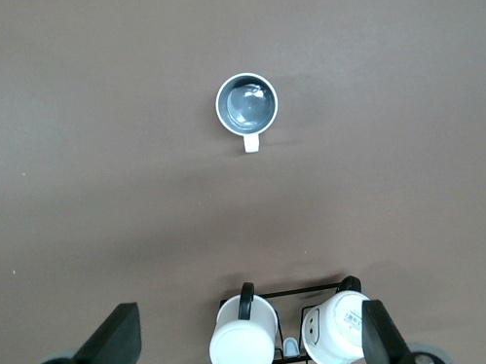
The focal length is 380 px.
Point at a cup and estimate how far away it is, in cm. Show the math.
Position in the image: (244, 335)
Opposite edges: (216, 325), (274, 340)
Size in pixels = sqrt((274 - 216)^2 + (340 - 325)^2) = 60 px
True size ≈ 8.0 cm
Distance = focal length * true size / size in pixels = 380 * 8.0 / 60 = 50.7 cm
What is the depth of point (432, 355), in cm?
10.6
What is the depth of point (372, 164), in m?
0.60
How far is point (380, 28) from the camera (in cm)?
57.1
